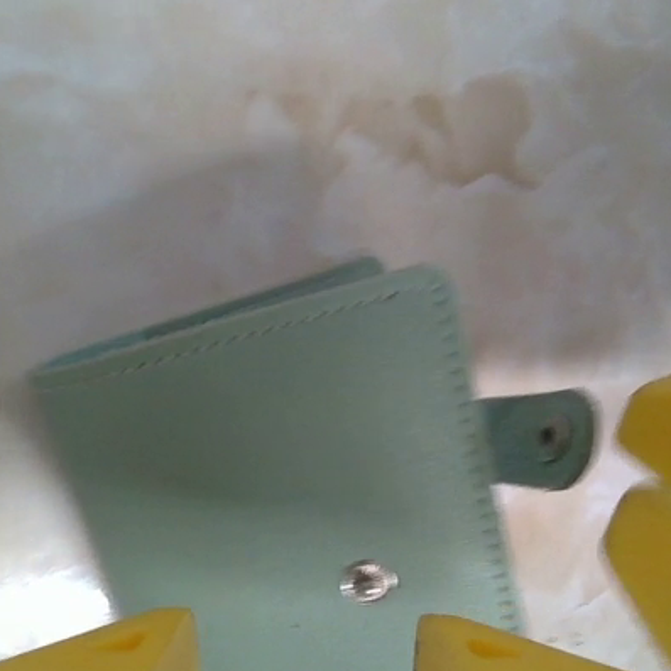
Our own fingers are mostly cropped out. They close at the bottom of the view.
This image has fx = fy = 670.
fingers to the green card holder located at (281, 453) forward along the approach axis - 29 mm
